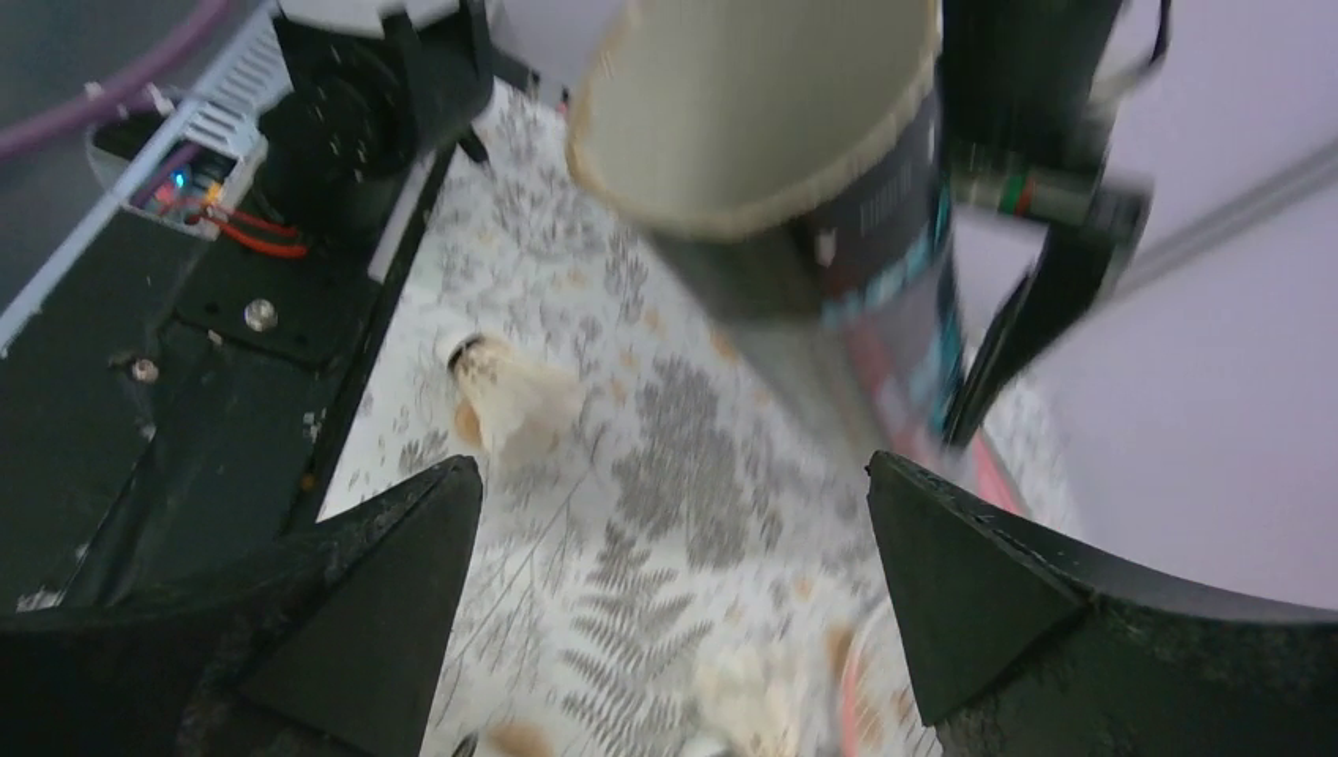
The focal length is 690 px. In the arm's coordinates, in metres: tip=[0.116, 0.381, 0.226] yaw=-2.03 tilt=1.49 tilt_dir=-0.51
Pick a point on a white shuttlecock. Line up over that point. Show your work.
White shuttlecock: at (523, 395)
Spot straight below the gripper: (415, 665)
Gap right in the picture ≈ 0.023 m
Gap up in the picture ≈ 0.141 m
Picture right, in the arm's axes = (cos(yaw), sin(yaw)) = (cos(-2.03), sin(-2.03)) = (-0.443, -0.896)
Picture up, in the arm's axes = (-sin(yaw), cos(yaw)) = (0.896, -0.443)
Move = gap right · picture right + gap up · picture up = 0.023 · (-0.443, -0.896) + 0.141 · (0.896, -0.443) = (0.116, -0.083) m
New position = tip + move = (0.116, 0.381) + (0.116, -0.083) = (0.232, 0.298) m
Length of the move = √(0.116² + (-0.083)²) = 0.143 m
Lined up already (within 0.02 m)? 0.143 ≥ 0.02, so no
